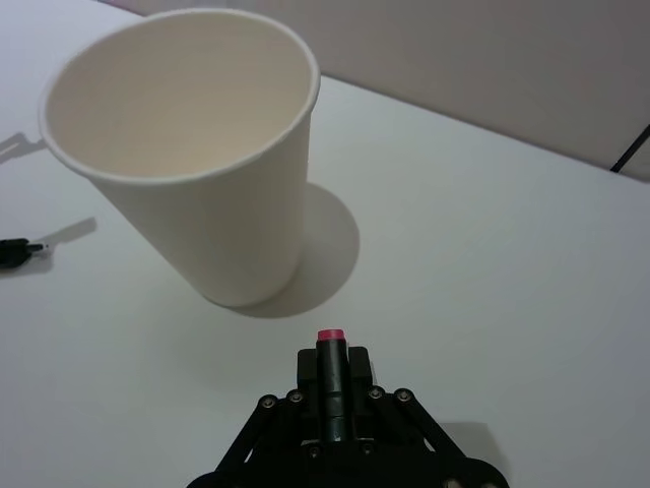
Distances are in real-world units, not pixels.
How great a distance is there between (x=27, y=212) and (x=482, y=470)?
27.1 centimetres

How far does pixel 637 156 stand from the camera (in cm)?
23.8

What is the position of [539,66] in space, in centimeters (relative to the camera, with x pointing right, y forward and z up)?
(12.5, 22.9, 10.3)

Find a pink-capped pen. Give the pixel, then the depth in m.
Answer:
(329, 386), 0.148 m

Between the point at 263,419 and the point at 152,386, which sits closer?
the point at 263,419

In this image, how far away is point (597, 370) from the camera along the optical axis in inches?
7.58

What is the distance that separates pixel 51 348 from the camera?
200 millimetres

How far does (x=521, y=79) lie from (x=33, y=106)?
1.128 feet

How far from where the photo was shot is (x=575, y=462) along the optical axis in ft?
0.57

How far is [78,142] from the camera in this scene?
0.429 feet

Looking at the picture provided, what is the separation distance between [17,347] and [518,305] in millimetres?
256

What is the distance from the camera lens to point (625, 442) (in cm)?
17.7

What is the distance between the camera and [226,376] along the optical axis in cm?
19.8

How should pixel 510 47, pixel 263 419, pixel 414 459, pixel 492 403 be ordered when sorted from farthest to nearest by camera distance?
pixel 510 47 → pixel 492 403 → pixel 263 419 → pixel 414 459

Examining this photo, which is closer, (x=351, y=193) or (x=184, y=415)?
(x=184, y=415)

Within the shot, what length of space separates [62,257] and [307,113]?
18.2cm

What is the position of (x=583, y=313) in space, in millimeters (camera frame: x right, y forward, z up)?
(135, 205, -36)

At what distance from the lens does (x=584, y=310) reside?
20.6 centimetres
